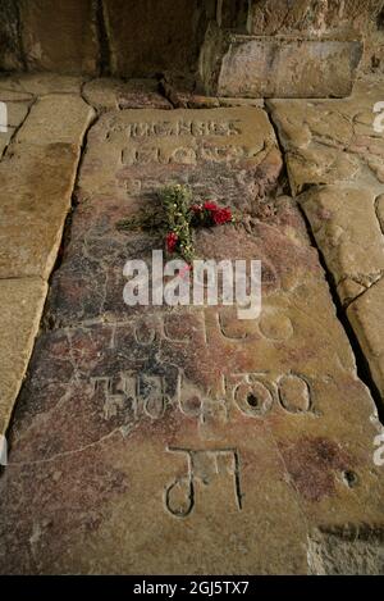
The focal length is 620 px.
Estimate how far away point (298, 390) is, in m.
1.549
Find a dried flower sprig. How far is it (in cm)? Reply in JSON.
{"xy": [179, 219], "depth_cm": 186.5}
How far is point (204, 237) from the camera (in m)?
1.883
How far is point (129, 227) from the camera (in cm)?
189.6
